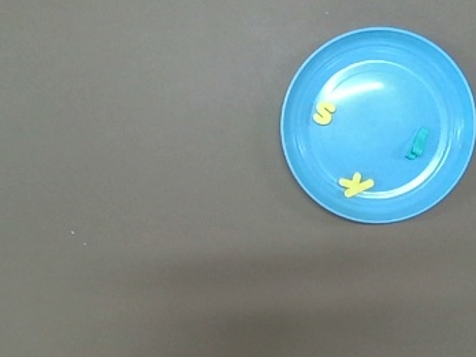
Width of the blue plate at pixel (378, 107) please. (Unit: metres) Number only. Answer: 0.196
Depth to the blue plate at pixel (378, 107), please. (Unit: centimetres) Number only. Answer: 55.2
